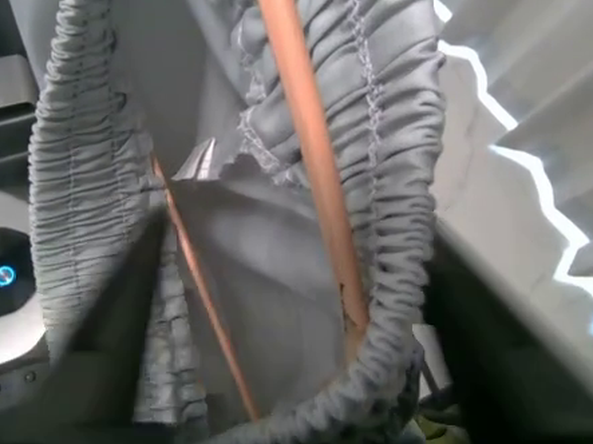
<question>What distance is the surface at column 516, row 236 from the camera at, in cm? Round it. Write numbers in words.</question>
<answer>One hundred thirty-one centimetres.</answer>
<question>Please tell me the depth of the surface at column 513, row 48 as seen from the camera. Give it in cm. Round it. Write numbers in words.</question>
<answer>One hundred thirty-five centimetres.</answer>
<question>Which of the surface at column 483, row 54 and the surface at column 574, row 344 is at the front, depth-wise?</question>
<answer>The surface at column 574, row 344.</answer>
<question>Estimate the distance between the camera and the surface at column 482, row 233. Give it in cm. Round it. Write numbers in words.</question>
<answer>One hundred twenty-nine centimetres.</answer>
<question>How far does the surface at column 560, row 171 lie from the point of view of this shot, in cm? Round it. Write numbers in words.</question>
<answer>One hundred thirty-four centimetres.</answer>
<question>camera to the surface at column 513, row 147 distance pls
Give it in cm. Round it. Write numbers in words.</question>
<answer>One hundred forty centimetres.</answer>
